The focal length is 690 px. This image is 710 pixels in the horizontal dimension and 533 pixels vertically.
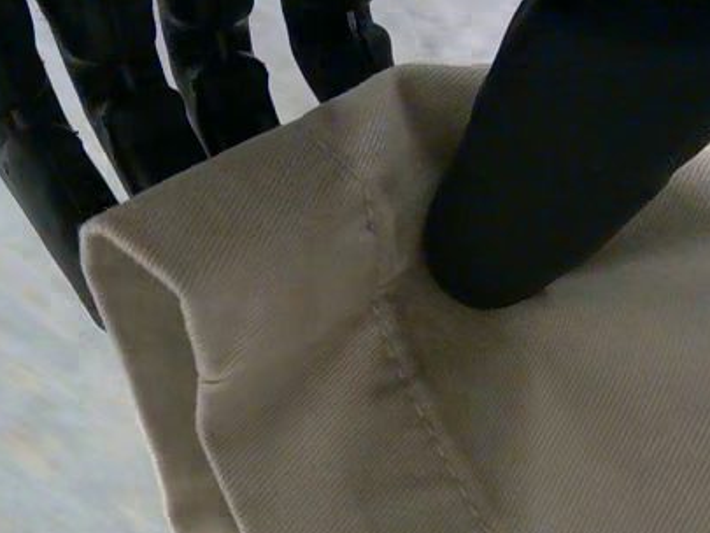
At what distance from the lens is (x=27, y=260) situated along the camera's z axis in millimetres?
477

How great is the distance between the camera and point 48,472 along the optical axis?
48.2 cm

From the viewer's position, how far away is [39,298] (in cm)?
48.0

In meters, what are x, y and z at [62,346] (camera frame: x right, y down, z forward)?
(-0.214, 0.058, 0.485)

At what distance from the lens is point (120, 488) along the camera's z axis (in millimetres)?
500

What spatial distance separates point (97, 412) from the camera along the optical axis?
1.621 ft

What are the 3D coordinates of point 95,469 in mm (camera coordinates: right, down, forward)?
(-195, 152, 494)

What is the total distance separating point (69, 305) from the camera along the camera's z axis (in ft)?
1.596

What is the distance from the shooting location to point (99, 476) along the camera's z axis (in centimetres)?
49.5

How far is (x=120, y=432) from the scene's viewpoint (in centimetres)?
50.0

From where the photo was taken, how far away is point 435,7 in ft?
1.932
